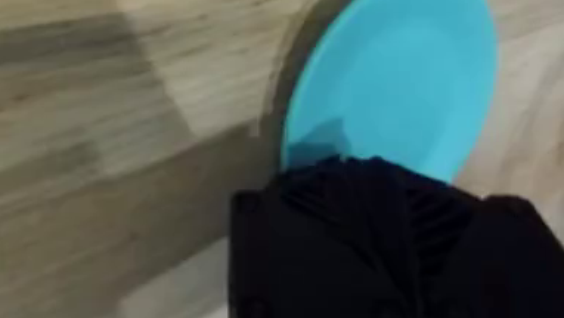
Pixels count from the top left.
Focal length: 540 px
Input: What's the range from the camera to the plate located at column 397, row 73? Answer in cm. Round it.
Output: 20
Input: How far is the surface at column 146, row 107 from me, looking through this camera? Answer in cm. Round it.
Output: 15
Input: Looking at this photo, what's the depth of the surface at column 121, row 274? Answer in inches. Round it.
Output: 6
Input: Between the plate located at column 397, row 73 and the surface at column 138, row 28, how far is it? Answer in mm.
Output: 104
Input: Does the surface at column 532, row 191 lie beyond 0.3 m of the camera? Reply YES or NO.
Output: YES
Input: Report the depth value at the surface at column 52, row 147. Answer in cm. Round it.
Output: 13
